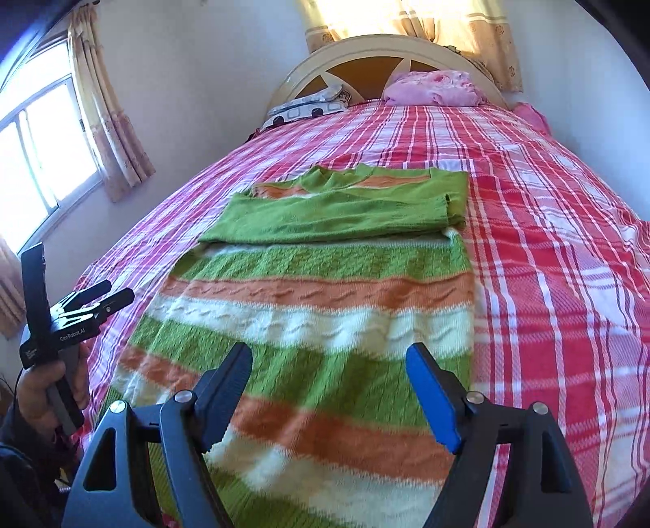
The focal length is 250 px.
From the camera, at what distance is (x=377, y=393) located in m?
0.153

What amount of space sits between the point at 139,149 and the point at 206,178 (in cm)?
103.2

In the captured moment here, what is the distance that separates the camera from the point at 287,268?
0.253 m

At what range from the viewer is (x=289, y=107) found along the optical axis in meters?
1.392

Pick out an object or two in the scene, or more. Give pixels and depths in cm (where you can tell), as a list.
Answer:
- bed (549, 284)
- striped knit sweater (317, 309): 20.9 cm

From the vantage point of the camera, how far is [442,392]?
73 mm

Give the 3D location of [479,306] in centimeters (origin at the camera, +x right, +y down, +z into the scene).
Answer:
(12.1, 2.1, 17.1)

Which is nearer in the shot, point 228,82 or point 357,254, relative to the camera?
point 357,254

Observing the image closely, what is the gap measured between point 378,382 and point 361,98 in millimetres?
1907

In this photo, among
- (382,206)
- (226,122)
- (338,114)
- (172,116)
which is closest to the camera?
(382,206)

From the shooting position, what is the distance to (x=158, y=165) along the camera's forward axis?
4.606ft

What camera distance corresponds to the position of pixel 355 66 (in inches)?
50.02

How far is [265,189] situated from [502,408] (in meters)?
0.497

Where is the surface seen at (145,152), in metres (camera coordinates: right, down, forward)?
(-1.328, -0.926, 1.275)

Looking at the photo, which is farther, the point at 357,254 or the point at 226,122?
the point at 226,122

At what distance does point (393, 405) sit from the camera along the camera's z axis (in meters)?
0.144

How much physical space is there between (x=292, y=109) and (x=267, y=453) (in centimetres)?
178.8

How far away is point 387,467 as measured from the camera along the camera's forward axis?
0.389ft
